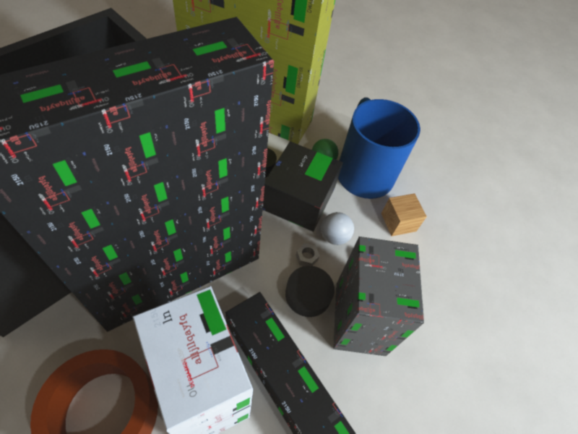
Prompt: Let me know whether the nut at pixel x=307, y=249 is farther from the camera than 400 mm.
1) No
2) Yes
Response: 2

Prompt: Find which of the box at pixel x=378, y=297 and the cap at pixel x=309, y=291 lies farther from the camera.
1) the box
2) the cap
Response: 2

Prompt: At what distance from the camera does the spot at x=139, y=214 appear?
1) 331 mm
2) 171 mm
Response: 1

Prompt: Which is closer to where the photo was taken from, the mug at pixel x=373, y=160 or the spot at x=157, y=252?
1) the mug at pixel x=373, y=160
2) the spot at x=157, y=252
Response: 2

